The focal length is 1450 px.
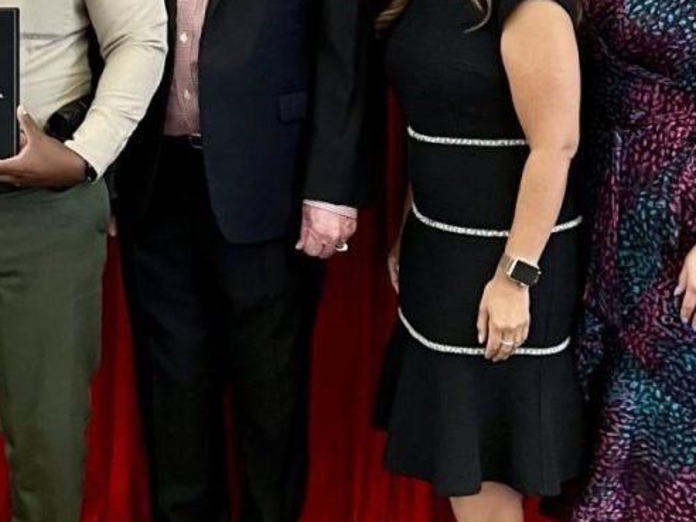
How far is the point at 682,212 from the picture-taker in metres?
2.36

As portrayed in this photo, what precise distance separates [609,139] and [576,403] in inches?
17.3

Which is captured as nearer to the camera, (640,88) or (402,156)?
(640,88)

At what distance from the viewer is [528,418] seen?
95.4 inches

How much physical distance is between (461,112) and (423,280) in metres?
0.29

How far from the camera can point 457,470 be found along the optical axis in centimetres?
242

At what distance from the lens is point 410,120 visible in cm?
244

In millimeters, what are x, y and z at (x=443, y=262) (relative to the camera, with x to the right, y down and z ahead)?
(153, 1, 2416)

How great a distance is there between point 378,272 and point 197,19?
72cm

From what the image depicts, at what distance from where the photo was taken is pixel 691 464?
8.06 ft

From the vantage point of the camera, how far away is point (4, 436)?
2.46 meters

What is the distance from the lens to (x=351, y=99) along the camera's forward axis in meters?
2.48

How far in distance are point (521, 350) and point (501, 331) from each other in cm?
8

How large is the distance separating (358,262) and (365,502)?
500 millimetres

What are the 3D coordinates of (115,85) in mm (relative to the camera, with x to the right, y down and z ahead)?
(-371, -280, 2287)

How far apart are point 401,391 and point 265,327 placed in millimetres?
273

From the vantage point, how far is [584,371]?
251 centimetres

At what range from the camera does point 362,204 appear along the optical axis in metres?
2.54

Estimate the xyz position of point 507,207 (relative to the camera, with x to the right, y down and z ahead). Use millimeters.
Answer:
(251, -87, 2365)

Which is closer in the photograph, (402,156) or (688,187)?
(688,187)

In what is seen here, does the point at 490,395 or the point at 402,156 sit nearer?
the point at 490,395
